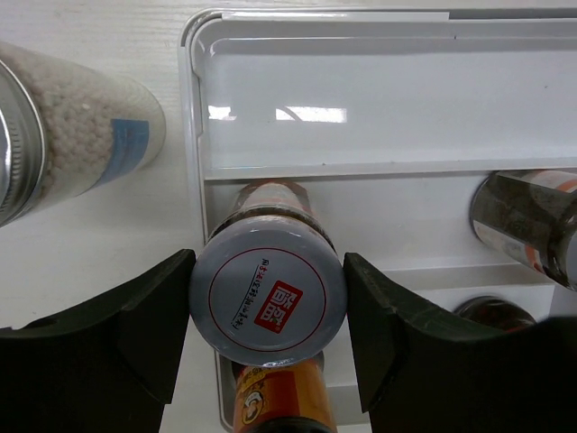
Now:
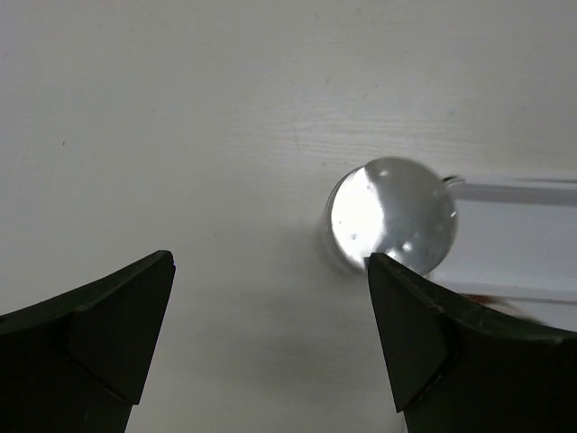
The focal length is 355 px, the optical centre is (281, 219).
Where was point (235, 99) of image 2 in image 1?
out of view
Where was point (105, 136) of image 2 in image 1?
out of view
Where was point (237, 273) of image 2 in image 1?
out of view
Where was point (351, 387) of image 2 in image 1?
hidden
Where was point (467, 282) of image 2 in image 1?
[271, 166]
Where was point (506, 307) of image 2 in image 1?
[318, 190]
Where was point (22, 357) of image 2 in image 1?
on the gripper
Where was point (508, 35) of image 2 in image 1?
out of view
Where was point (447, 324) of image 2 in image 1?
on the gripper
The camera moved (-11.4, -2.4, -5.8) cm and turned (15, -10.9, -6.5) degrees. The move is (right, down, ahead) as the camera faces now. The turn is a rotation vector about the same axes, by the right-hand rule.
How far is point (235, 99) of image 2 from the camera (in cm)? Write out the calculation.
Same point in image 1: out of view, so can't triangulate
Estimated depth ~ 32.2 cm
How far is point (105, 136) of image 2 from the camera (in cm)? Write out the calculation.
Same point in image 1: out of view, so can't triangulate
Estimated depth ~ 34.3 cm
